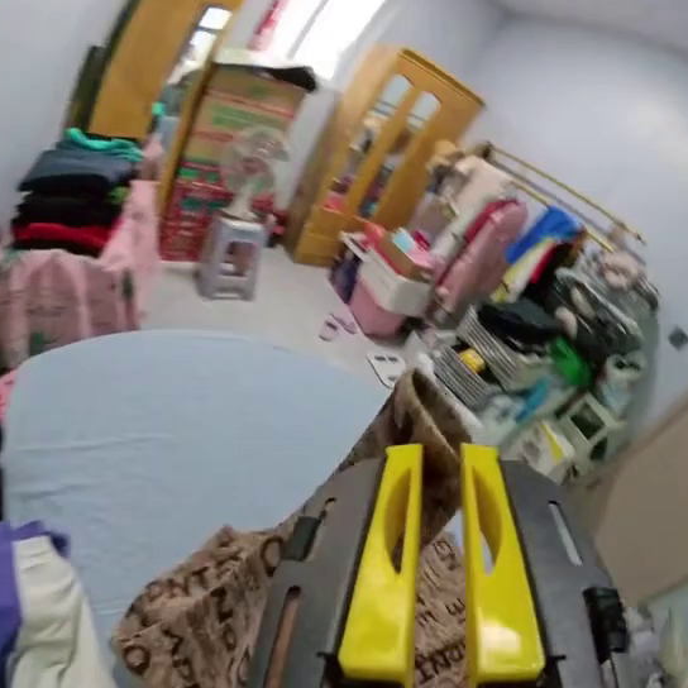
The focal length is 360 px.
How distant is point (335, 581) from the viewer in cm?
6.6

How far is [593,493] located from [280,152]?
317.9 cm

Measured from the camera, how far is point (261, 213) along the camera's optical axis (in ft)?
9.312

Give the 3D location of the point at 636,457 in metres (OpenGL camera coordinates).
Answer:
(1.903, -0.630, -1.718)

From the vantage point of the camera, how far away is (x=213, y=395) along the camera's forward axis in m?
0.762

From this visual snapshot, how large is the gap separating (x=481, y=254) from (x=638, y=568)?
2500 millimetres

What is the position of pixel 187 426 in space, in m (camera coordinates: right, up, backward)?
(-0.312, -0.141, -0.674)

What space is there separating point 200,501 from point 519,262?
2.088m

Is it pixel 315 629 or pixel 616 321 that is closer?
pixel 315 629

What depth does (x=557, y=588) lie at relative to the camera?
53mm

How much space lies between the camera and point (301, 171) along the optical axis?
347.0 centimetres

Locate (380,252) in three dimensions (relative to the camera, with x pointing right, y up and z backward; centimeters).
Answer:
(26.1, 73.4, -287.9)

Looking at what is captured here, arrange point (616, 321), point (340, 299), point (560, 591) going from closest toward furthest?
1. point (560, 591)
2. point (616, 321)
3. point (340, 299)

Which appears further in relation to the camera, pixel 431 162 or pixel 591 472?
pixel 431 162

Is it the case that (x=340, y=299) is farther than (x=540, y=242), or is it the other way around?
(x=340, y=299)

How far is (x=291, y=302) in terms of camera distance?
2972 mm

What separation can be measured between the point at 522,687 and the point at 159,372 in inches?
33.34

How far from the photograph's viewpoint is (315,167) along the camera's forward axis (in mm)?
3341

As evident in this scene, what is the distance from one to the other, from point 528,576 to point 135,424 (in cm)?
73.7

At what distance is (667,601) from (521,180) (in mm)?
3410

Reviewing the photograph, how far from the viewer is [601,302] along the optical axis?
64.81 inches

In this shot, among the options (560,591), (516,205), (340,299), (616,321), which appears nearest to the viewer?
(560,591)

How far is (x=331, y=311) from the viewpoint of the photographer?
3080 millimetres
